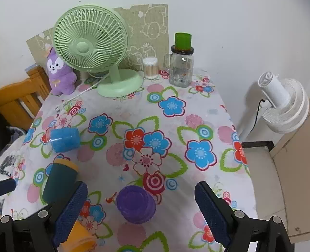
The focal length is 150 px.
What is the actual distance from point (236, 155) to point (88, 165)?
379mm

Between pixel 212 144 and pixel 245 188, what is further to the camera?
pixel 212 144

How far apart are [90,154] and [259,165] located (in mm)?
1347

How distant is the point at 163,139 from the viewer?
376 millimetres

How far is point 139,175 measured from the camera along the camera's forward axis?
31.5 centimetres

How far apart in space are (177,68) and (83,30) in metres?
0.308

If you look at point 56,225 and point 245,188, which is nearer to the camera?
point 56,225

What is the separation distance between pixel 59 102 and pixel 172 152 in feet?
1.593

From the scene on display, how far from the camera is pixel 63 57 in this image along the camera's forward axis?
35.0 cm

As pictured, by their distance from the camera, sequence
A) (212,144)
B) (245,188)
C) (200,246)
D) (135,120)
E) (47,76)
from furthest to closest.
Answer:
(47,76)
(135,120)
(212,144)
(245,188)
(200,246)

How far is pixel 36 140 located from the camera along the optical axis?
39.2cm

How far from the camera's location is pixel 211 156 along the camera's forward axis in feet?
1.117

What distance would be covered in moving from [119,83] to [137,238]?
0.478m

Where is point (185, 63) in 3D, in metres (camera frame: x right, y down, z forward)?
(0.101, -0.203, 0.446)

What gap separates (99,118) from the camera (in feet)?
1.428

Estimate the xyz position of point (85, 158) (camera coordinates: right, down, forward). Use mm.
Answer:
(-180, 81, 346)

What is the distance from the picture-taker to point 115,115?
1.436 feet

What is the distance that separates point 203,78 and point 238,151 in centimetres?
33.6

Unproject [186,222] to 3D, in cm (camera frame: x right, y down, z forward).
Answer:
(6.8, 18.8, 24.5)

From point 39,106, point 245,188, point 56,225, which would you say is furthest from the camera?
point 39,106

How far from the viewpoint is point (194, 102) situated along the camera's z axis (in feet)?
1.530

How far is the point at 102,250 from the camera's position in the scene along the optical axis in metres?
0.204

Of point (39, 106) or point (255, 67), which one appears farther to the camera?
point (39, 106)
